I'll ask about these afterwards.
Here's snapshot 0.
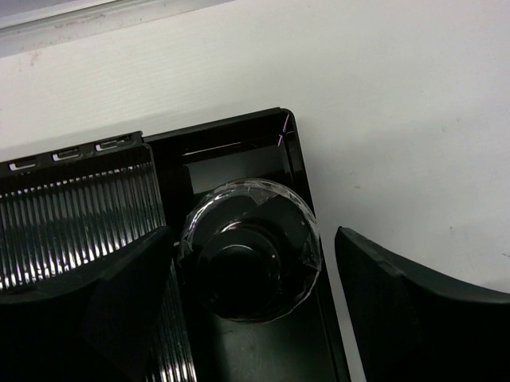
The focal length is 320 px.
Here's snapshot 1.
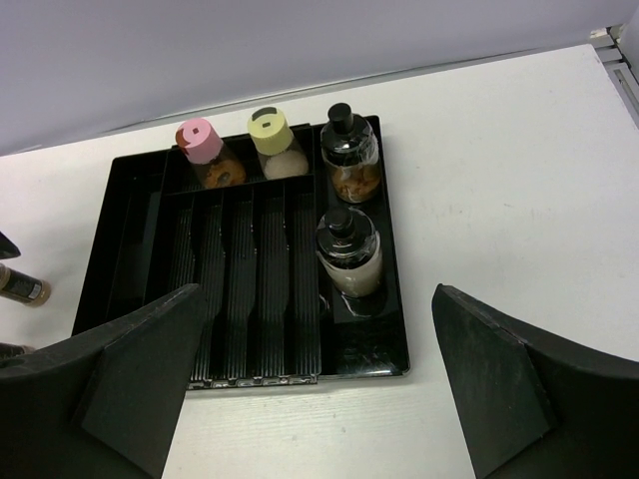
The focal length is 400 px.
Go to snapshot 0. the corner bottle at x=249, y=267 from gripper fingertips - 5.3 cm
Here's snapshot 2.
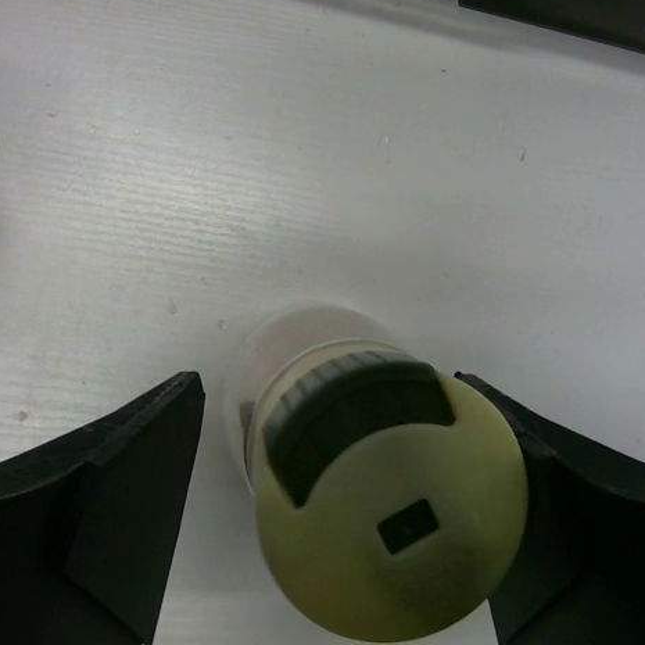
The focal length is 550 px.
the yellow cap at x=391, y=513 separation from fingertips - 6.8 cm
